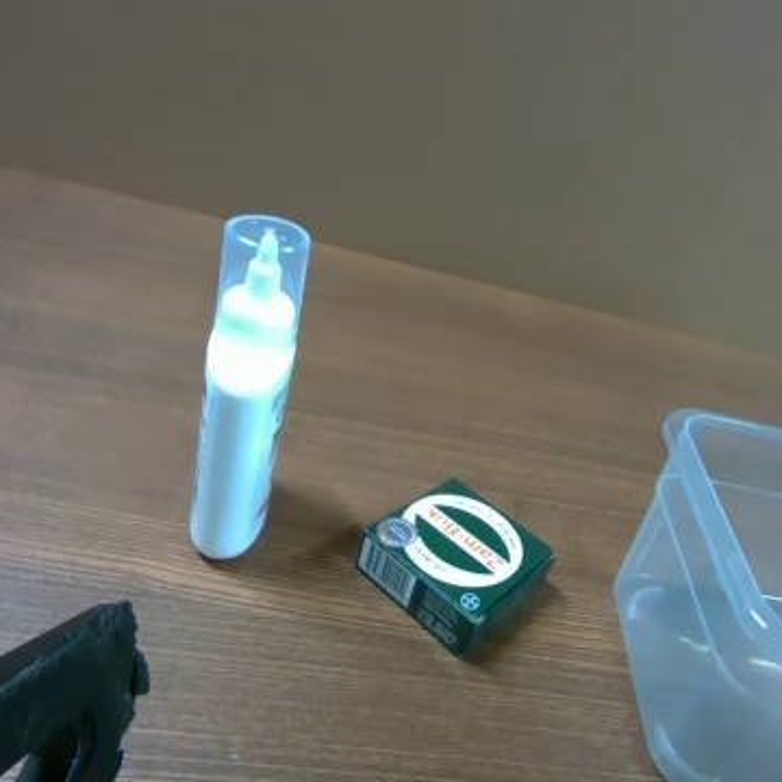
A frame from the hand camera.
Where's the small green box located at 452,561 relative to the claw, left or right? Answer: left
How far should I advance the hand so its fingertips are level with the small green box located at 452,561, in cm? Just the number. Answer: 16.5
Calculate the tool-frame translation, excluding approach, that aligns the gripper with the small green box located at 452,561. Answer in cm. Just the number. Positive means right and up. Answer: (-1.2, -12.2)
